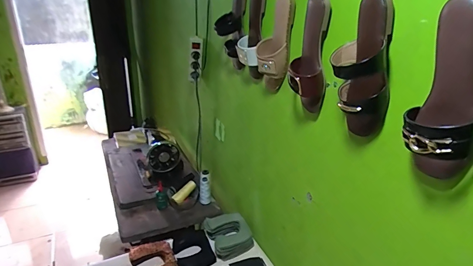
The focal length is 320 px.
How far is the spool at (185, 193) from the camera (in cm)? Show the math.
Edge pixels: (174, 201), (195, 183)
Actual span ≈ 11.3 cm
Apparent span = √((195 - 174)² + (201 - 183)²) = 28 px
Distance = focal length × actual span / apparent span = 320 × 11.3 / 28 = 129.1 cm
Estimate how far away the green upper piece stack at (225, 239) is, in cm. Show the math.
Edge pixels: (219, 215), (239, 255)
Actual span ≈ 15.4 cm
Apparent span = √((239 - 219)² + (255 - 215)²) = 45 px
Distance = focal length × actual span / apparent span = 320 × 15.4 / 45 = 109.5 cm
